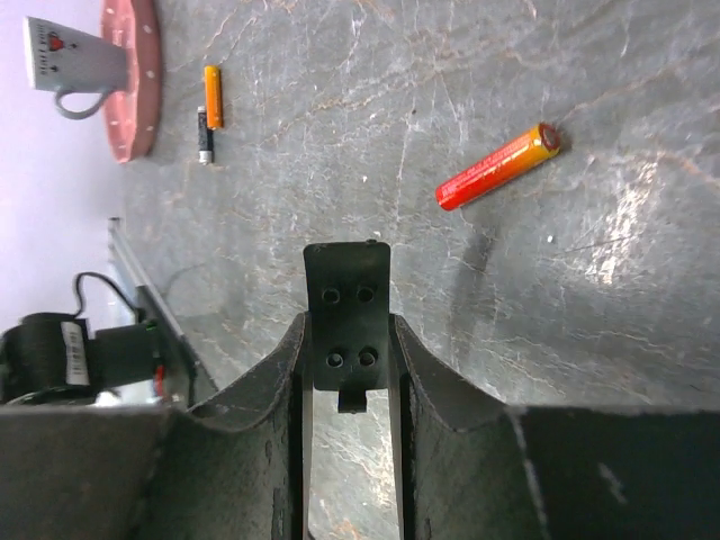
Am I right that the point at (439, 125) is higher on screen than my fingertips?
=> Yes.
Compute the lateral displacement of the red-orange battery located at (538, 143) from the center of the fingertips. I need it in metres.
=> Right: 0.054 m.
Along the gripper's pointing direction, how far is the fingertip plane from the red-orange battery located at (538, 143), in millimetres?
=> About 26 mm.
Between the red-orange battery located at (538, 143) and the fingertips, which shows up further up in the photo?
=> The red-orange battery located at (538, 143).
